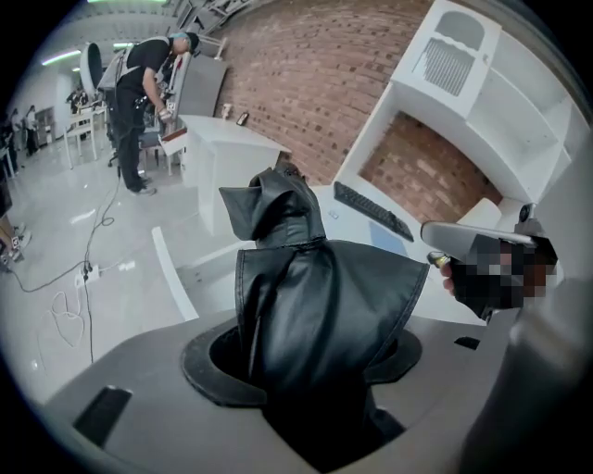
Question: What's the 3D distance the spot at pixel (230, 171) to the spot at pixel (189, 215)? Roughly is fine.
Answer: About 27 inches, straight-line.

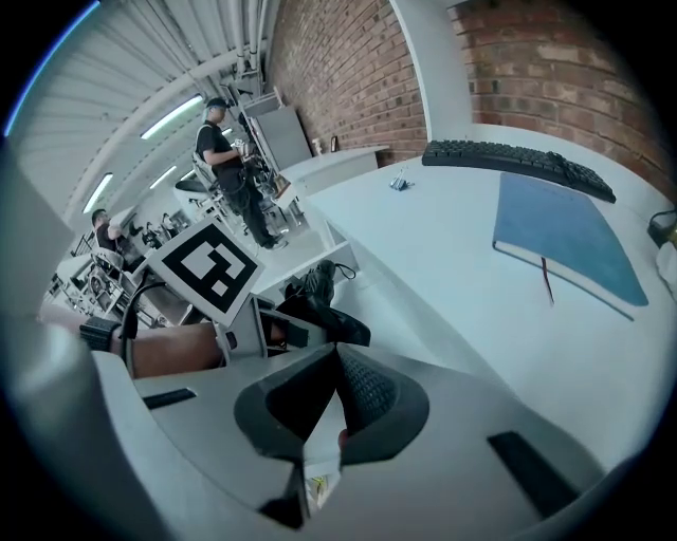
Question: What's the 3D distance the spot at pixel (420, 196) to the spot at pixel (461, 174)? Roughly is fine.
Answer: About 5 inches, straight-line.

